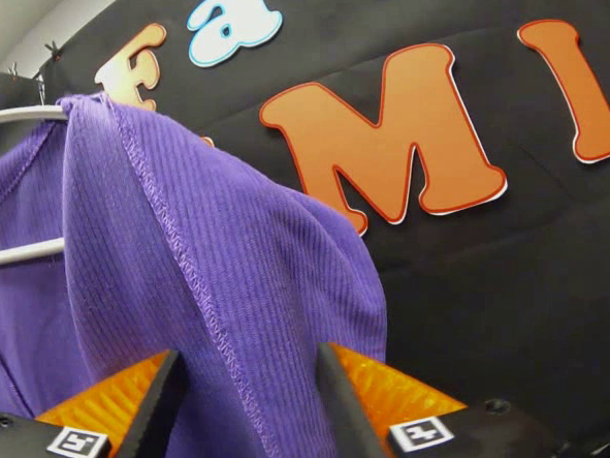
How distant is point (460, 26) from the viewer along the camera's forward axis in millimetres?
478

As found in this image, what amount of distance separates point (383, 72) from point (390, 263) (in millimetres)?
388

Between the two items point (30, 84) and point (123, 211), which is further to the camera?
point (30, 84)

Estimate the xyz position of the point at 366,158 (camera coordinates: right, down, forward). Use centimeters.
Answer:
(11.1, -13.6, 56.0)

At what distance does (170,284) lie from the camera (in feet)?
0.430

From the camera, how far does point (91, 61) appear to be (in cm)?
73.9

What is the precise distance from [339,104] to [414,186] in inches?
8.32

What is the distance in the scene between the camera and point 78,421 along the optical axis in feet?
0.234

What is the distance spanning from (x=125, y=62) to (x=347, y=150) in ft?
2.211

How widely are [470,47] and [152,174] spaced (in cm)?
63.5

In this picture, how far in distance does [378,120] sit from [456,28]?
28.6 cm

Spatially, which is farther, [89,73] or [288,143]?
[89,73]

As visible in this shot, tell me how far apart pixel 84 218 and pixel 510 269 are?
630 millimetres

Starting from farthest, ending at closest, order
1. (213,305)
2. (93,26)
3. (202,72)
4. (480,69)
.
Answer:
(93,26) > (202,72) > (480,69) > (213,305)

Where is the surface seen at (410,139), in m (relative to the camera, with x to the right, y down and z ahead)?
(0.188, -0.170, 0.536)

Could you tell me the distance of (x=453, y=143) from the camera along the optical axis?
1.701ft

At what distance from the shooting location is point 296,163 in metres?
0.596

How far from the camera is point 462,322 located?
0.558 m

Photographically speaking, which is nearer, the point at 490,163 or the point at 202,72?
the point at 490,163

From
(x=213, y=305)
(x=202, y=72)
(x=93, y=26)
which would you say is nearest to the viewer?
(x=213, y=305)

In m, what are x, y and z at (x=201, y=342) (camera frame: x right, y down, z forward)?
(-0.043, 0.058, 0.133)

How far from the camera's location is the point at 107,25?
2.366 feet

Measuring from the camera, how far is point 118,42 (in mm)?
707
